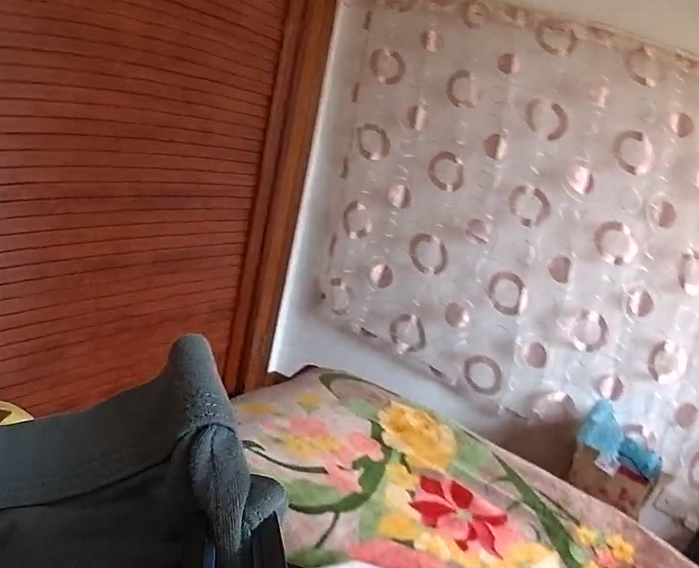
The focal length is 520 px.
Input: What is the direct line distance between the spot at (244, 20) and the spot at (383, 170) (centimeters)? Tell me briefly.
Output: A string stretched from the spot at (244, 20) to the spot at (383, 170) would measure 107.0 cm.
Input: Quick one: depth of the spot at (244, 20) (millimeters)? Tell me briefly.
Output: The spot at (244, 20) sits 919 mm from the camera.
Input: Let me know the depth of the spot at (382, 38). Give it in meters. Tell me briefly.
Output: The distance between the lens and the spot at (382, 38) is 1.881 m.
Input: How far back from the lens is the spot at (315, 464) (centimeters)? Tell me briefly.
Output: From the viewpoint of this photo, the spot at (315, 464) is 89.9 cm away.
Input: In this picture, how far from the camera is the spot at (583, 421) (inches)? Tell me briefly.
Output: From the viewpoint of this photo, the spot at (583, 421) is 65.1 in away.
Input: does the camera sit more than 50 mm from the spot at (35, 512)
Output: yes
